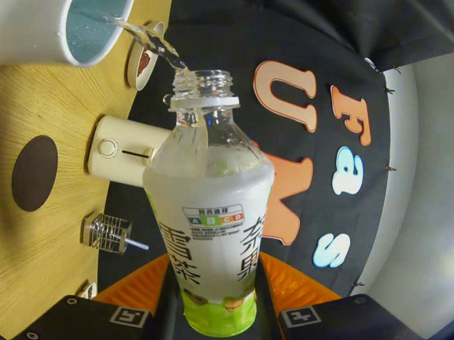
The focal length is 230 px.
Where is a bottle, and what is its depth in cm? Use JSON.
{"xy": [207, 180], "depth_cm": 8.0}
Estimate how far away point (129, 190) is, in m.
0.589
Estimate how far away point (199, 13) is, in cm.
72.8
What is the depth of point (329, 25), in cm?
87.0
